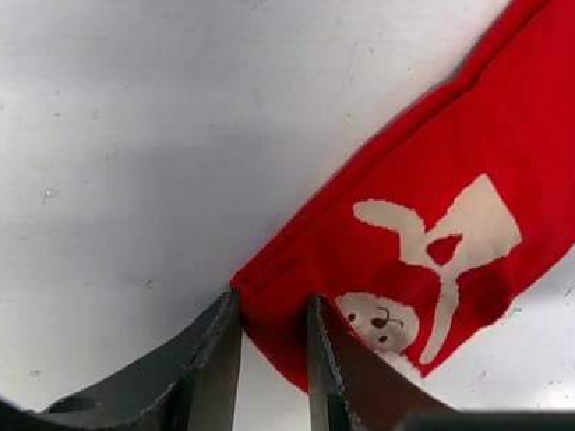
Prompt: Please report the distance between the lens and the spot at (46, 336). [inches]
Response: approx. 5 in

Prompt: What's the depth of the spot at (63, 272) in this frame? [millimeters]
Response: approx. 127 mm

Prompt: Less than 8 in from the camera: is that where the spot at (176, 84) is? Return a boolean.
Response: true

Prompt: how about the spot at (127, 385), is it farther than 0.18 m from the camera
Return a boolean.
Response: false

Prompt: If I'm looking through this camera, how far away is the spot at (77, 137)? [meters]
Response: approx. 0.12 m

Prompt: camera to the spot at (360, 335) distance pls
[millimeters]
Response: approx. 169 mm

